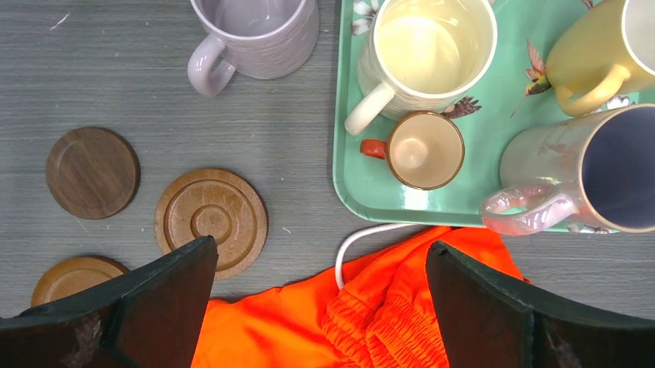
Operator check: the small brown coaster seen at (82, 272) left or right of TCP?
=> left
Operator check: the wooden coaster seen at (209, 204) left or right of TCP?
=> left
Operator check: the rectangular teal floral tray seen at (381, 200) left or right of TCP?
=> right
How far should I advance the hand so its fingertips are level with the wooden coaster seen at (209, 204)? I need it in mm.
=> About 143 mm, forward only.
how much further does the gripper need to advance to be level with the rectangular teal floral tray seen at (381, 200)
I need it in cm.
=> 14.9 cm forward.
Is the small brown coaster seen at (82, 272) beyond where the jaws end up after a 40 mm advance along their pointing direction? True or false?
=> true
